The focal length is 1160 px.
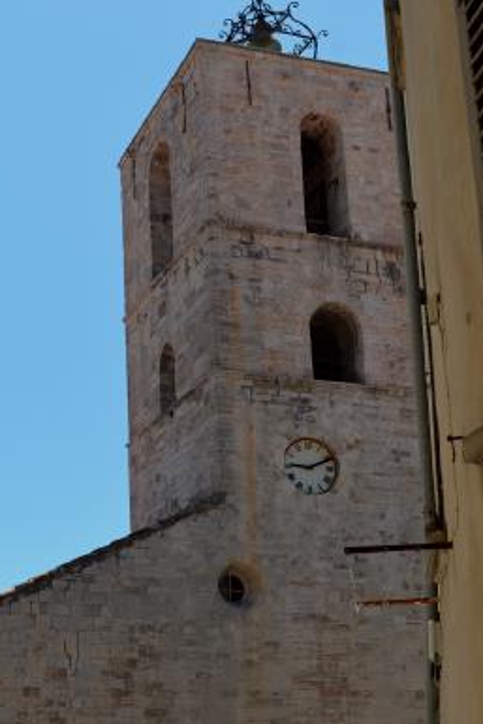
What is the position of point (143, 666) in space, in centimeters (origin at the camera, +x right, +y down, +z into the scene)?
(-139, 435, 1621)

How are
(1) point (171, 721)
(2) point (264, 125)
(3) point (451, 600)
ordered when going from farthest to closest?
(2) point (264, 125) > (1) point (171, 721) > (3) point (451, 600)

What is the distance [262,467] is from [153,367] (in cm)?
415

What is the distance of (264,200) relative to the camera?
2061cm

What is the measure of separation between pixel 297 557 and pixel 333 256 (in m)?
5.63

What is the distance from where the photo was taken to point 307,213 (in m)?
22.7

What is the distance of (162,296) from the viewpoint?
21.6m

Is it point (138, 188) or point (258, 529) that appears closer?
point (258, 529)

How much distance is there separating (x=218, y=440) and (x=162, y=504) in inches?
97.1

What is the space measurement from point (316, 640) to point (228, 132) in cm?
911

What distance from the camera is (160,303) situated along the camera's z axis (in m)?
21.6

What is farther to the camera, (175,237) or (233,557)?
(175,237)

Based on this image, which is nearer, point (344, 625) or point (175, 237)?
point (344, 625)

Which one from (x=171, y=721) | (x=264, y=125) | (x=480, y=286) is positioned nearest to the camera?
(x=480, y=286)

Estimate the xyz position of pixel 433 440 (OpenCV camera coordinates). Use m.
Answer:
(1.02, 0.42, 6.17)

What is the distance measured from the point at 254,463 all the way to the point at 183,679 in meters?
3.71

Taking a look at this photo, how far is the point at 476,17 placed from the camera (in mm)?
4627

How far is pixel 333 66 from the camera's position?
2243 cm

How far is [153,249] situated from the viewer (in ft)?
73.7

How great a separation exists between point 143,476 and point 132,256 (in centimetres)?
489

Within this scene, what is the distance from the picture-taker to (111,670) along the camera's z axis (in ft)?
52.5

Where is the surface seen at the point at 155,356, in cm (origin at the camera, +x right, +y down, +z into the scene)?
(-161, -10, 2162)

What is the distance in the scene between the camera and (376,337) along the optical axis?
2034 centimetres
